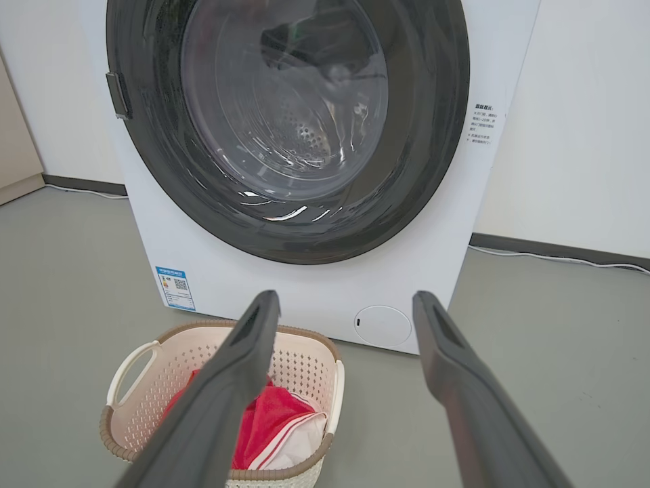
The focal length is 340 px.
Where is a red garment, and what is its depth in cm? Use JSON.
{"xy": [275, 409], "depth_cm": 49.5}
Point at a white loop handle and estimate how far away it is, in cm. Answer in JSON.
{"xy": [152, 346], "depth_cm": 50.1}
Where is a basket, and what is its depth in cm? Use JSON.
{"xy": [305, 370], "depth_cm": 55.3}
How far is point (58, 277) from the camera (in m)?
0.840
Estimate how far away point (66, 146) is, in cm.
118.2
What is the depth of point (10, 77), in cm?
107.4
